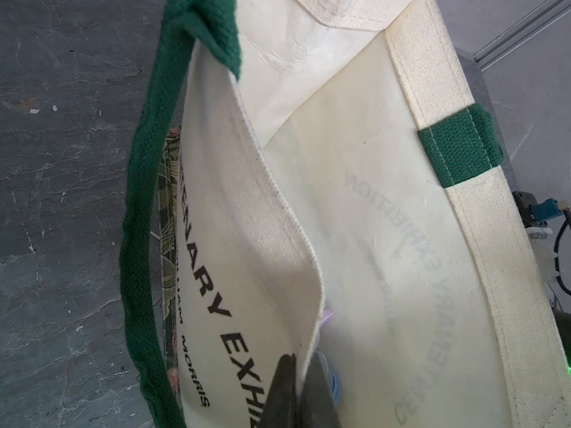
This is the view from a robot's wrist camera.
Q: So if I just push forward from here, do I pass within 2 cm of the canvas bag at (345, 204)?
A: No
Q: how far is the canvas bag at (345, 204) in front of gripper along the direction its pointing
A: Around 155 mm forward.
